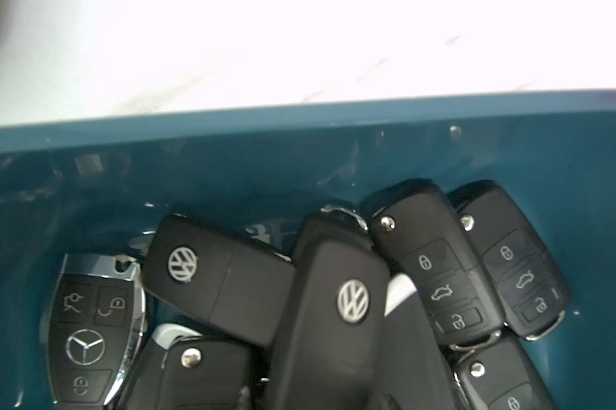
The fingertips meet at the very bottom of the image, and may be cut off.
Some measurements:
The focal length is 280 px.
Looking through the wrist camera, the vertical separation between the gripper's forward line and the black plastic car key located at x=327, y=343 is 1 in up.
